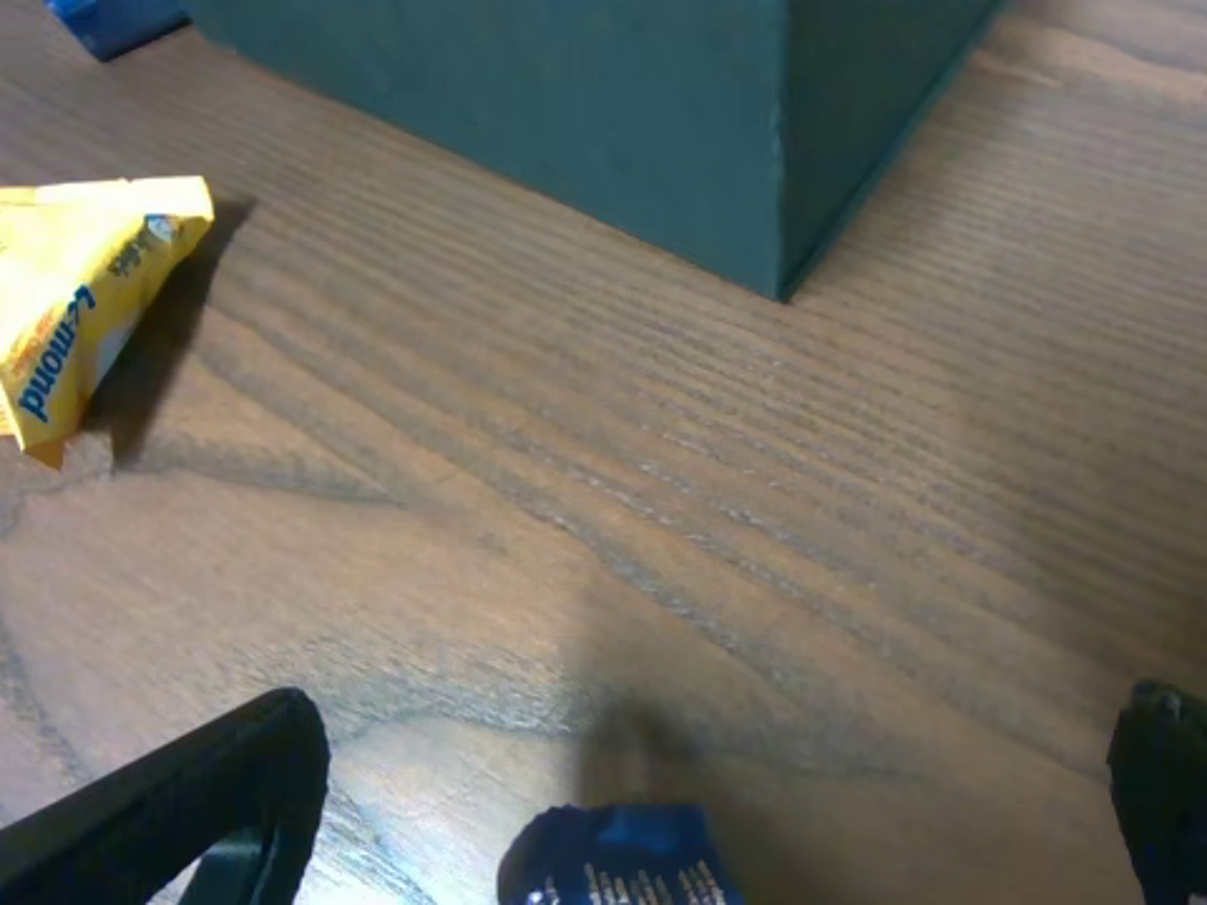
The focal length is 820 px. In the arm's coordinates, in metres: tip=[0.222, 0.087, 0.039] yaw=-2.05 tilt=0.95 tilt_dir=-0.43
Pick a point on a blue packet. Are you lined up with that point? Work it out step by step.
Blue packet: at (627, 853)
Spot straight below the gripper: (731, 800)
Gap right in the picture ~ -0.014 m
Gap up in the picture ~ -0.010 m
Picture right, in the arm's axes = (cos(yaw), sin(yaw)) = (cos(-2.05), sin(-2.05)) = (-0.461, -0.887)
Picture up, in the arm's axes = (-sin(yaw), cos(yaw)) = (0.887, -0.461)
Move = gap right * picture right + gap up * picture up = -0.014 * (-0.461, -0.887) + (-0.010) * (0.887, -0.461) = (-0.002, 0.017) m
New position = tip + move = (0.222, 0.087) + (-0.002, 0.017) = (0.220, 0.104) m
Length of the move = sqrt((-0.002)**2 + 0.017**2) = 0.017 m
Lined up (within 0.02 m)? 0.017 < 0.02, so yes
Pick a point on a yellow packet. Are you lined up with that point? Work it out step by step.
Yellow packet: at (46, 262)
Spot straight below the gripper: (731, 800)
Gap right in the picture ~ -0.147 m
Gap up in the picture ~ 0.104 m
Picture right, in the arm's axes = (cos(yaw), sin(yaw)) = (cos(-2.05), sin(-2.05)) = (-0.461, -0.887)
Picture up, in the arm's axes = (-sin(yaw), cos(yaw)) = (0.887, -0.461)
Move = gap right * picture right + gap up * picture up = -0.147 * (-0.461, -0.887) + 0.104 * (0.887, -0.461) = (0.160, 0.082) m
New position = tip + move = (0.222, 0.087) + (0.160, 0.082) = (0.382, 0.169) m
Length of the move = sqrt(0.160**2 + 0.082**2) = 0.180 m
Lined up (within 0.02 m)? 0.180 >= 0.02, so no
